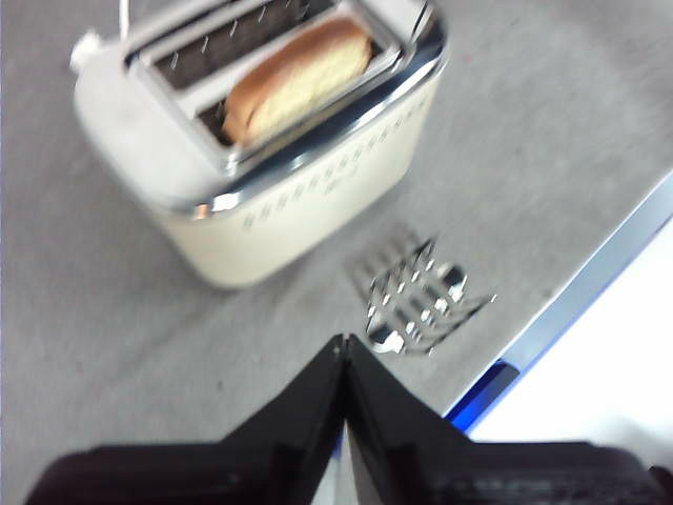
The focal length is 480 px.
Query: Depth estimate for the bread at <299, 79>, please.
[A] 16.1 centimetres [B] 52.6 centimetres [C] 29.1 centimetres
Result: [C] 29.1 centimetres
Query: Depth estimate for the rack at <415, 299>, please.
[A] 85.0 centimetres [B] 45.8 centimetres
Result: [B] 45.8 centimetres
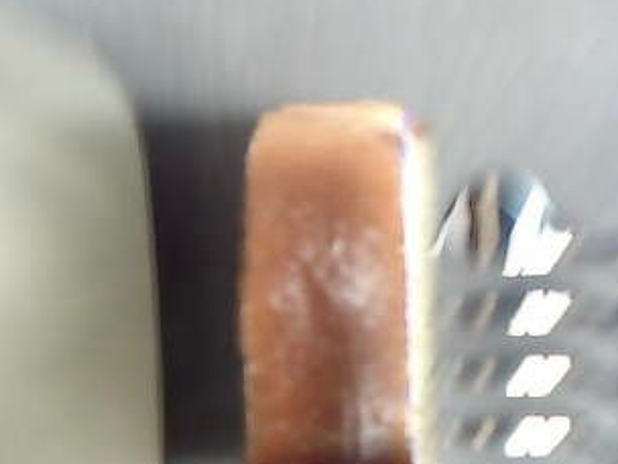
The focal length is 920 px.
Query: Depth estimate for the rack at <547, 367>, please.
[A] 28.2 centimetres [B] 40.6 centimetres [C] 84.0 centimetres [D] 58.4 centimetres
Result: [A] 28.2 centimetres
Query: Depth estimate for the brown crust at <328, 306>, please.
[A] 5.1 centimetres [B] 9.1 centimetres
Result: [B] 9.1 centimetres
